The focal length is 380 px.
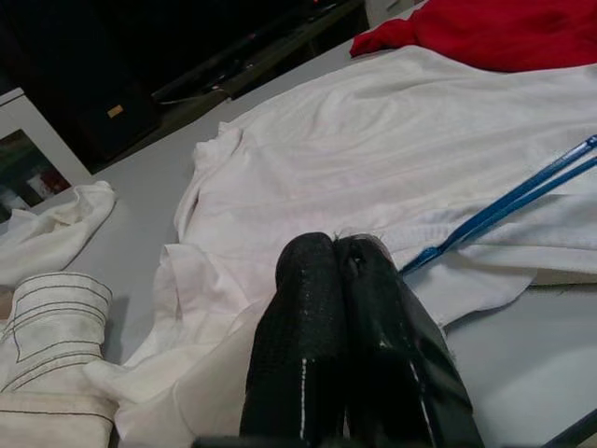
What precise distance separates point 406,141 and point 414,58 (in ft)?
0.761

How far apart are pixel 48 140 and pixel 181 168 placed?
74.1cm

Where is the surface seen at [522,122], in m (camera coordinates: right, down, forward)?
(0.164, -0.078, 0.283)

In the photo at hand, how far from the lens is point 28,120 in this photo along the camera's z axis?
3.256ft

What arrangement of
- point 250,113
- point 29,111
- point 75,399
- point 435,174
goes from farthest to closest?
1. point 29,111
2. point 250,113
3. point 435,174
4. point 75,399

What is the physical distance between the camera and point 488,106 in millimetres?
324

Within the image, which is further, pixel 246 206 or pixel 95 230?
pixel 95 230

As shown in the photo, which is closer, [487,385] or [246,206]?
[487,385]

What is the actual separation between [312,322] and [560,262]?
16.5 centimetres

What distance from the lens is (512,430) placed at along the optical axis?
0.452ft

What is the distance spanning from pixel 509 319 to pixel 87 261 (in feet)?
1.356

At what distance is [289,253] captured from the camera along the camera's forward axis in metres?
0.087

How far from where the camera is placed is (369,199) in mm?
277

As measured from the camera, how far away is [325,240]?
9.0 cm

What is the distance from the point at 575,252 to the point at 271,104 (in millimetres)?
494

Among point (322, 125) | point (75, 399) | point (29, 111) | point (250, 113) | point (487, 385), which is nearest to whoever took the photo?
point (487, 385)

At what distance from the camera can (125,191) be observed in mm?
567

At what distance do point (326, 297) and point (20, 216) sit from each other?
0.670 meters

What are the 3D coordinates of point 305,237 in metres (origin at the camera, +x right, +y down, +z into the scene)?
(0.000, 0.003, 0.093)

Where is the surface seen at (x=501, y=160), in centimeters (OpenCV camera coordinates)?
(13.2, -4.4, 25.3)

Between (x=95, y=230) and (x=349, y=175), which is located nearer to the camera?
(x=349, y=175)

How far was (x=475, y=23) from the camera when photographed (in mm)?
453

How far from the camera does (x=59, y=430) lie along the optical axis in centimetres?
19.0
